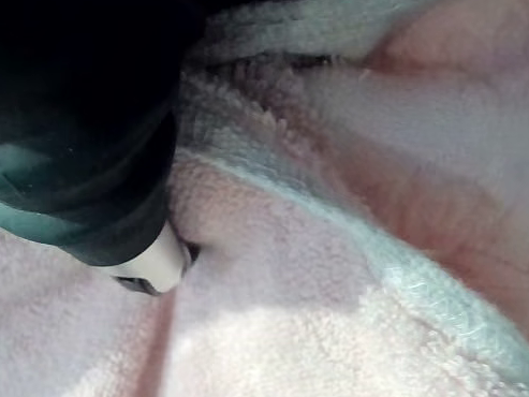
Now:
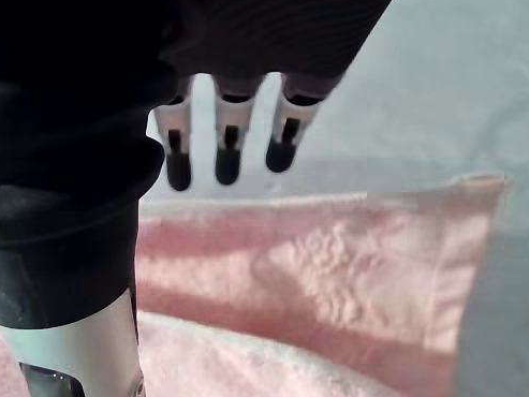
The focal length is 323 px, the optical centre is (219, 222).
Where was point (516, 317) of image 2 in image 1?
out of view
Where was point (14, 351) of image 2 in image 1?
on the gripper
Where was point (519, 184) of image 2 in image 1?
out of view
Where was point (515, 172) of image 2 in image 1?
out of view
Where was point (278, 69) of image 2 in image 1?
on the gripper
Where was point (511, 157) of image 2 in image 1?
out of view
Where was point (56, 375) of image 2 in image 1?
on the gripper
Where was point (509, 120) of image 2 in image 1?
out of view
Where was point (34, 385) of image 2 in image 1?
on the gripper
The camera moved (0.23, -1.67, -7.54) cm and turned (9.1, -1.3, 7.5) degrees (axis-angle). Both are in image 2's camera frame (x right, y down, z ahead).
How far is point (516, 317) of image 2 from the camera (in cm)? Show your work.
In image 1: out of view, so can't triangulate
Estimated depth ≈ 23.2 cm
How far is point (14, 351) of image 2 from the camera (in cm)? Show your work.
In image 1: it moves with the camera, so can't triangulate
Estimated depth ≈ 7.3 cm
